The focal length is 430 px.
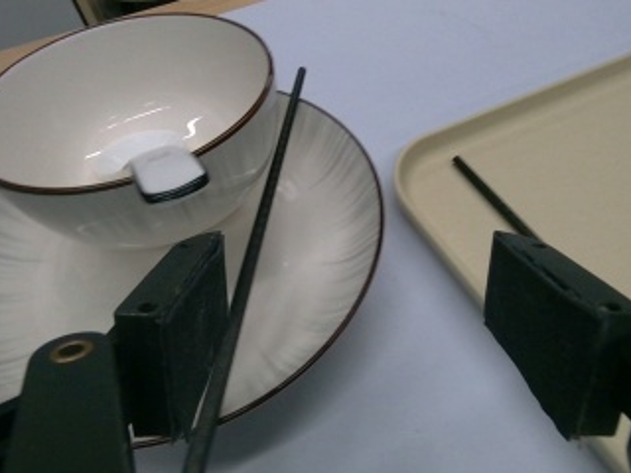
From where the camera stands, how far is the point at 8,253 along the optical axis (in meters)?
0.191

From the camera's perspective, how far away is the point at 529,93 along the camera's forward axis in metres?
0.237

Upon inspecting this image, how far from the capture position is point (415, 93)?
264 mm

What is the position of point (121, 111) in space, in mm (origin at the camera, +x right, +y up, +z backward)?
(-93, 60, -203)

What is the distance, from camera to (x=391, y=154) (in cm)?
23.3

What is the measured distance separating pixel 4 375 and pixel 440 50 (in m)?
0.300

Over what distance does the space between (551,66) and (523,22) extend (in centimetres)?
5.6

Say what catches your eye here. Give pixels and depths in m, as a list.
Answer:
- plate [330,245]: 0.188 m
- black chopstick [251,257]: 0.188 m

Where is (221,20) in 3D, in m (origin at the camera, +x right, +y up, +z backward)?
(-0.042, 0.097, -0.191)

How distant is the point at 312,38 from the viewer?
0.310 metres

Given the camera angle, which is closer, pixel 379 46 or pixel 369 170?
pixel 369 170

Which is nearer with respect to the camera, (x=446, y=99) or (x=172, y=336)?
(x=172, y=336)

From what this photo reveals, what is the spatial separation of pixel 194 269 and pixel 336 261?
10.3 centimetres

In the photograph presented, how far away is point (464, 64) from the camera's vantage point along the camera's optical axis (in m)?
0.279

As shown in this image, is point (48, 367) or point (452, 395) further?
point (452, 395)

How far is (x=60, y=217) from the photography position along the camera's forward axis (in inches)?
5.55

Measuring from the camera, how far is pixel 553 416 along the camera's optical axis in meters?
0.079

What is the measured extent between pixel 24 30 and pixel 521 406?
55.29 inches
